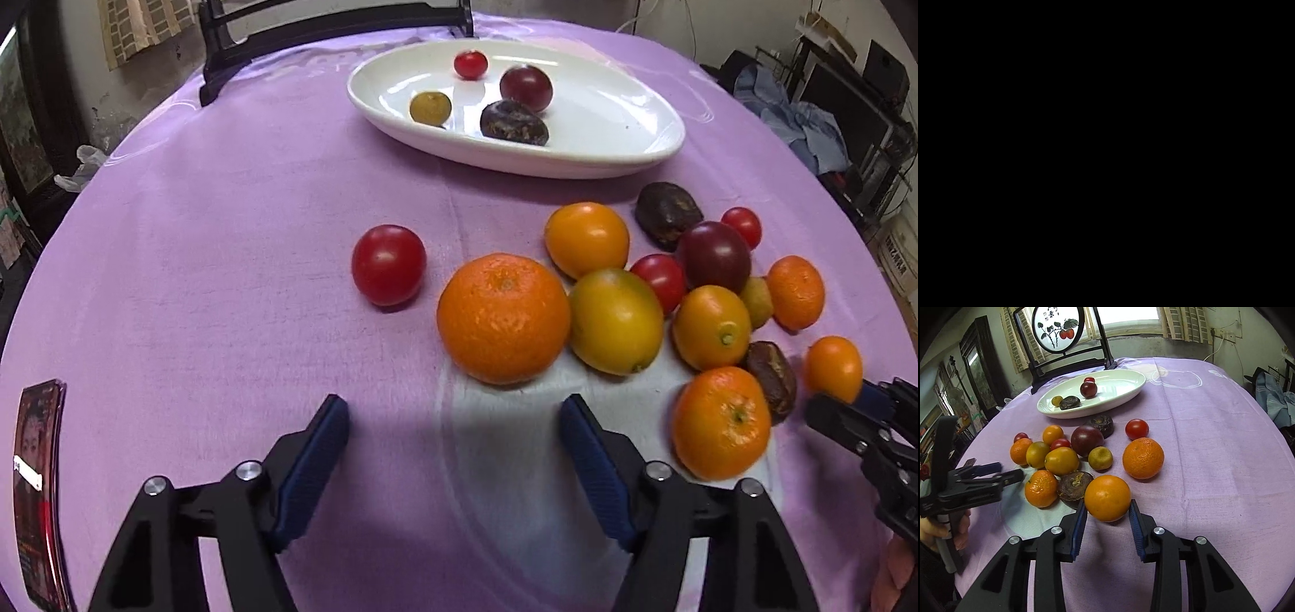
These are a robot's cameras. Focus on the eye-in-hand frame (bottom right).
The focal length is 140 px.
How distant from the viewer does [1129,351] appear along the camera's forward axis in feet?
2.72

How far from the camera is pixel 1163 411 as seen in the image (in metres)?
0.22

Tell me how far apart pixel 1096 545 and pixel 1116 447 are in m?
0.12

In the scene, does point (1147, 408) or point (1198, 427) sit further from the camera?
point (1147, 408)

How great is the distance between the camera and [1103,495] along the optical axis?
10.1 cm

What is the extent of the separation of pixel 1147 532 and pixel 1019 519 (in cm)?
15.5

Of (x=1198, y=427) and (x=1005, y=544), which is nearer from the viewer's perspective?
(x=1005, y=544)

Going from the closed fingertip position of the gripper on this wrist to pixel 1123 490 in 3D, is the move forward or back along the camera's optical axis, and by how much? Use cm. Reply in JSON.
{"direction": "back", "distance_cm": 2.3}

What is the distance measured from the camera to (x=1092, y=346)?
2.748ft

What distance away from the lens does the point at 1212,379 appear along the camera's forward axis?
0.27 metres

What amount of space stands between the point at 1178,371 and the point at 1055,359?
0.47 m

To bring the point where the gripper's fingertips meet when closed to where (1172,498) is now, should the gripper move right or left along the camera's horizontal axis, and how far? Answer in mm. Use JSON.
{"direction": "right", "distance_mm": 62}

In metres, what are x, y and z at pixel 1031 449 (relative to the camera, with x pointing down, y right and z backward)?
(-0.025, -0.107, -0.180)

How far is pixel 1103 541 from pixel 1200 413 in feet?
0.79

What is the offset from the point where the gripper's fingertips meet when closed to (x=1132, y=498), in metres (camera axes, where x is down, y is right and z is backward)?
(-0.005, 0.023, -0.012)

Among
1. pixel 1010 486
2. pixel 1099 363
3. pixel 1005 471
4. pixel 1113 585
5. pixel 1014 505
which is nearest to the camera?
pixel 1113 585

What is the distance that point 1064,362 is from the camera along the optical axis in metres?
0.98

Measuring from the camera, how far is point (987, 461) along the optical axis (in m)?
0.26

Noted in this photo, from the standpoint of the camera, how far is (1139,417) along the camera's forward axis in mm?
224

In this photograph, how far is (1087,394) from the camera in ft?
0.94

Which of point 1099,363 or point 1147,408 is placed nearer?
point 1147,408

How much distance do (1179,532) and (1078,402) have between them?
0.886 ft

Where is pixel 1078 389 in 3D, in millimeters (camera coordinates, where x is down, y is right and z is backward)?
(-212, -83, -355)

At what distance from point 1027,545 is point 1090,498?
0.187 ft

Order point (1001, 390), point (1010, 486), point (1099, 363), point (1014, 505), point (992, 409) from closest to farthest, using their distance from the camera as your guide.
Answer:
point (1014, 505), point (1010, 486), point (1099, 363), point (1001, 390), point (992, 409)

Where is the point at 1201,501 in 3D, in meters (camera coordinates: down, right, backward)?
(0.034, 0.091, -0.118)

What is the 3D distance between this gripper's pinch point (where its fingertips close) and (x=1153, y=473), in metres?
0.05
